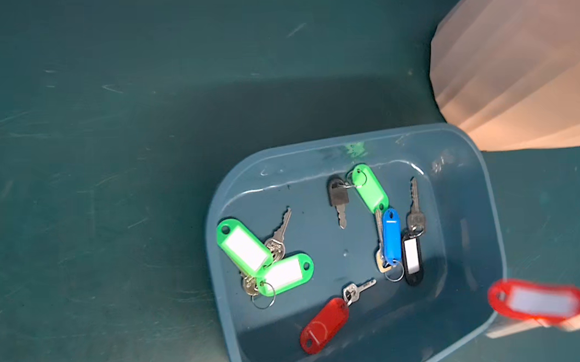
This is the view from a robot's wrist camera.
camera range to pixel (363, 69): 33.5 cm
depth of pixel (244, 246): 27.1 cm
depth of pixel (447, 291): 33.7 cm
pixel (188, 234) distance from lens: 26.5 cm
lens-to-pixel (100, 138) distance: 25.1 cm
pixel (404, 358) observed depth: 28.0 cm
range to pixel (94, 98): 25.2 cm
